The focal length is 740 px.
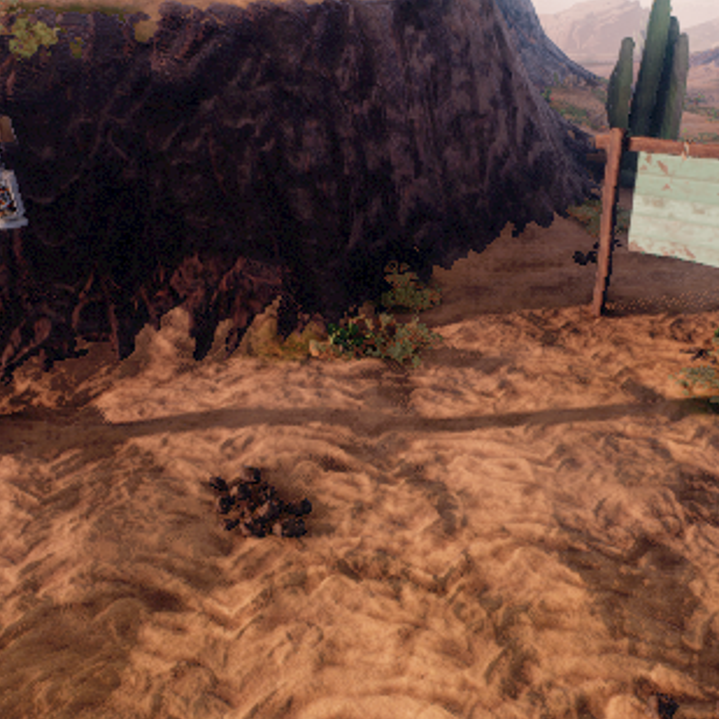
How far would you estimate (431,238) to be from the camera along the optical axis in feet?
38.1

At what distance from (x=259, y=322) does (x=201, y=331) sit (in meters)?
0.67

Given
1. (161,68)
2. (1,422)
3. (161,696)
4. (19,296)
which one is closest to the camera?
(161,696)

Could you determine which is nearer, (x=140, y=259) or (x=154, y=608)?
(x=154, y=608)

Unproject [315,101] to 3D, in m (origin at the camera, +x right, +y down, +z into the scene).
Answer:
(-0.62, -3.54, 10.68)

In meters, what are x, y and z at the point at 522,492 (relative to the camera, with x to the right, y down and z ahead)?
(1.34, 1.11, 6.06)

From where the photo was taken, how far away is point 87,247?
8.68 metres

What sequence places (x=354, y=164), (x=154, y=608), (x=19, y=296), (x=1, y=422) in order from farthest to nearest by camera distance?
(x=354, y=164) > (x=19, y=296) > (x=1, y=422) > (x=154, y=608)

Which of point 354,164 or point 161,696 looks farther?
point 354,164

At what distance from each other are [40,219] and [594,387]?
21.2 ft

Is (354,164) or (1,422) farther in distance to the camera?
(354,164)

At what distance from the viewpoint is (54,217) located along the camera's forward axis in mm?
8711

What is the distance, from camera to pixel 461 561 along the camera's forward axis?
519 cm

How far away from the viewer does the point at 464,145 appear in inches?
520

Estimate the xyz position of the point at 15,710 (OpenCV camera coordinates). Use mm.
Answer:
(-1956, 2003, 4076)

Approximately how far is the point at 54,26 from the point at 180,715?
28.7 feet

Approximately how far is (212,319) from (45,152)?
9.08 feet

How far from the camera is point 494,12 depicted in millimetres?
14494

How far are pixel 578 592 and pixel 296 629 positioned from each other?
188 cm

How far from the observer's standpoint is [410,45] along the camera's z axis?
1256cm

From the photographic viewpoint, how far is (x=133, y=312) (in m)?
8.45

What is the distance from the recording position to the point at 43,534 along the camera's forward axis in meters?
5.34

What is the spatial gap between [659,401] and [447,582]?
11.9 ft
